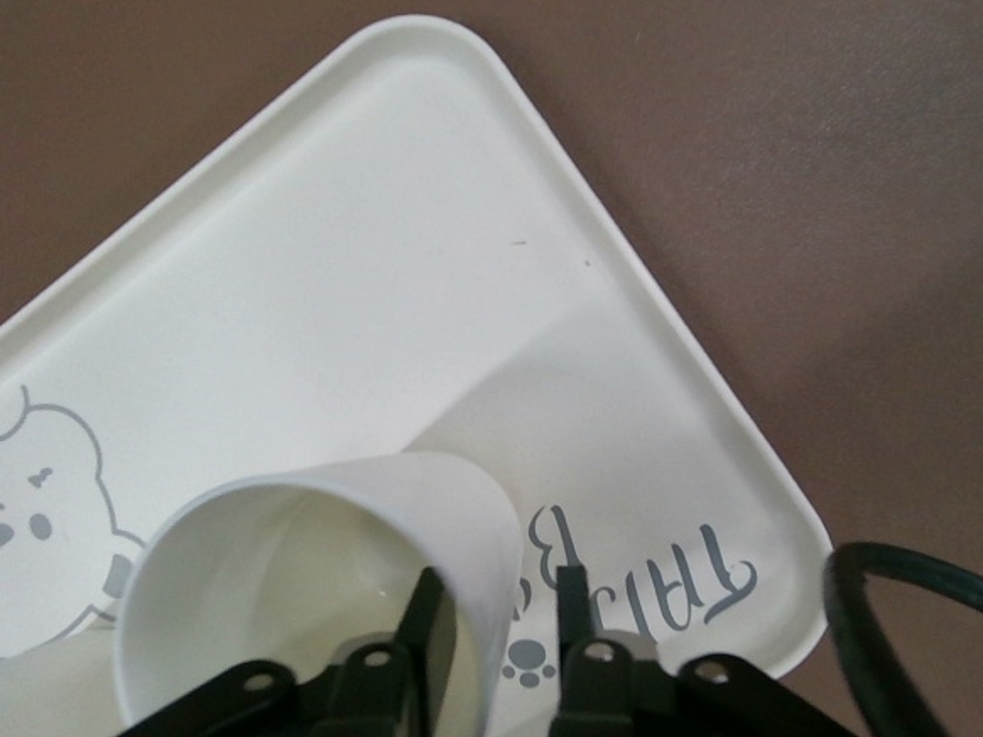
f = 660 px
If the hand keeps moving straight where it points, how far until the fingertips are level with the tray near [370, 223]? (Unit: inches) 2.0 in
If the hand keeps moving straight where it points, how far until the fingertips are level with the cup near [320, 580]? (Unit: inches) 0.9 in
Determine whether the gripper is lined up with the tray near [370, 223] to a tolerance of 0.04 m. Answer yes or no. No
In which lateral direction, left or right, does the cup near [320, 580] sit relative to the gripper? Left
